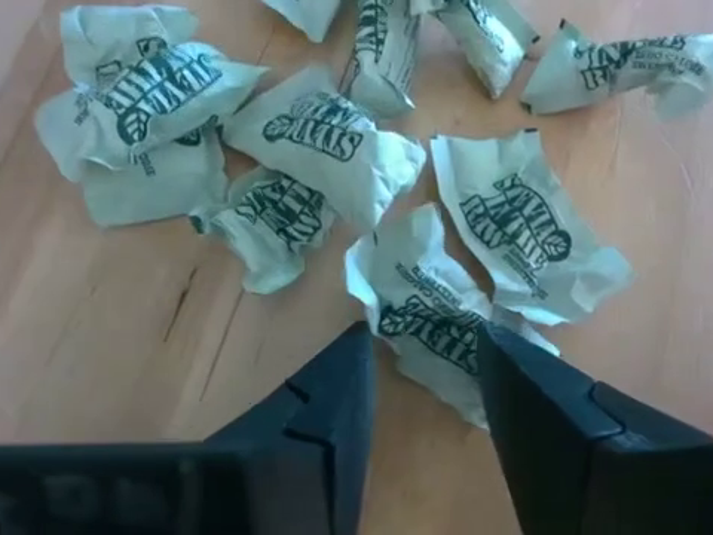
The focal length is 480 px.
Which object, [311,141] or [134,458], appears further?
[311,141]

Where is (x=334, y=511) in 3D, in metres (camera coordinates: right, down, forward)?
(-0.003, 0.032, 0.063)

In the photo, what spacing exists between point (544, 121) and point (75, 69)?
0.384 ft

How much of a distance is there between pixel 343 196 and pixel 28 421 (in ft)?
0.265

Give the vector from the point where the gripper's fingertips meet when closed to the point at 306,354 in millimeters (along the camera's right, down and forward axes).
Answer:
(-30, 1, 3)

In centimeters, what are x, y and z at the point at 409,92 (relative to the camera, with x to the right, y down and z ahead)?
(1.4, -4.4, 12.2)

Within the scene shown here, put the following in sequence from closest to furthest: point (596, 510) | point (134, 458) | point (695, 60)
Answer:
point (134, 458), point (596, 510), point (695, 60)

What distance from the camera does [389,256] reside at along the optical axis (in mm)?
105

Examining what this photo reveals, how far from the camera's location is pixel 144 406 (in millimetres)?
107

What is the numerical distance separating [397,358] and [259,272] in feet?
0.117

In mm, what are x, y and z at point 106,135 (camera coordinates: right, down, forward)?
(-51, -27, 103)

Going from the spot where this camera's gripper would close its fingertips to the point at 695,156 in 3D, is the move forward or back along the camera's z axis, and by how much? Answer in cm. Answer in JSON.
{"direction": "forward", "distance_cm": 2.0}

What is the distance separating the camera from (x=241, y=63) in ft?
0.430

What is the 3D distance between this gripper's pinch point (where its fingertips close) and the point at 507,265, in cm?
2.5

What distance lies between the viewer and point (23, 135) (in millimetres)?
124

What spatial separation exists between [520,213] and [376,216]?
39mm

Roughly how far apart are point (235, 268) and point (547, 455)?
0.078 meters

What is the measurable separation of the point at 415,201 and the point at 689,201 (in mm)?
76

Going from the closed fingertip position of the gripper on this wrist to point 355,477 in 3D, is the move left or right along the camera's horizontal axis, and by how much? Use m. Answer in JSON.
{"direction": "left", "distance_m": 0.019}

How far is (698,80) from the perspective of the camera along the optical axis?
4.23 inches

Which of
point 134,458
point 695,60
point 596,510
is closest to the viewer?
point 134,458

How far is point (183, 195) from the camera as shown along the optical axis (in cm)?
11.8

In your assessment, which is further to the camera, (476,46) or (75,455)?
(476,46)

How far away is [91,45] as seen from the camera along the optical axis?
113 mm

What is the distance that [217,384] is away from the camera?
0.356ft

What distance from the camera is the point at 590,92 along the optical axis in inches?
4.80
